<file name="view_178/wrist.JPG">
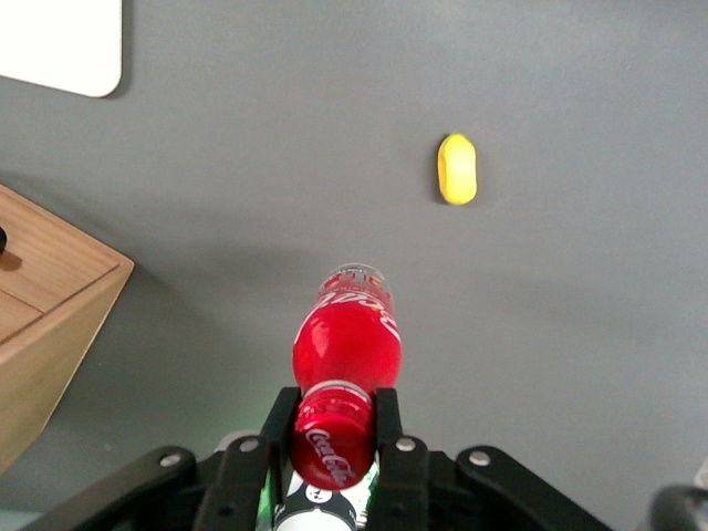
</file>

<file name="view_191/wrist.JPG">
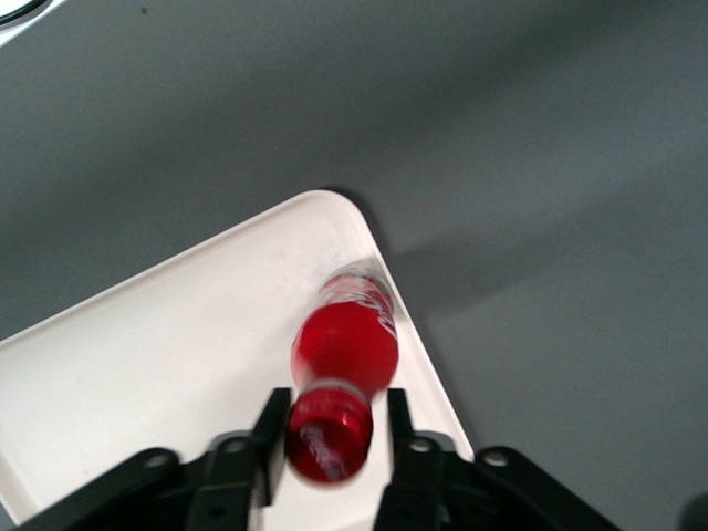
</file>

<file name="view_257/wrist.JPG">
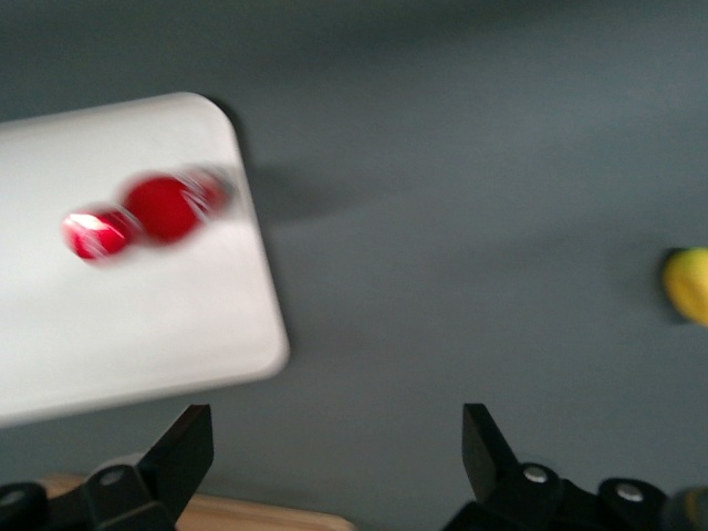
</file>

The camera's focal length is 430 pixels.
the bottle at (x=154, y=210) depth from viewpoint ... 25 cm
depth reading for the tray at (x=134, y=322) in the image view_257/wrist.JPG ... 40 cm
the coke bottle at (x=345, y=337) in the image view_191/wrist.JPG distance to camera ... 17 cm
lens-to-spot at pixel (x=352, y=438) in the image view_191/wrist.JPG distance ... 12 cm
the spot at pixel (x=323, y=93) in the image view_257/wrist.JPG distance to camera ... 36 cm
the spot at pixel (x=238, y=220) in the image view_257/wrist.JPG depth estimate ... 38 cm
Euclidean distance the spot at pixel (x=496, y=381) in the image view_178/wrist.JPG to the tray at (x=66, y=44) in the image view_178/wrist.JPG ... 73 cm
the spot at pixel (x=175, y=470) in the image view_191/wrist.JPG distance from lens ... 11 cm
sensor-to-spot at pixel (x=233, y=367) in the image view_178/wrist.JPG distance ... 66 cm
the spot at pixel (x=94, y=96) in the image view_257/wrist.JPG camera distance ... 35 cm
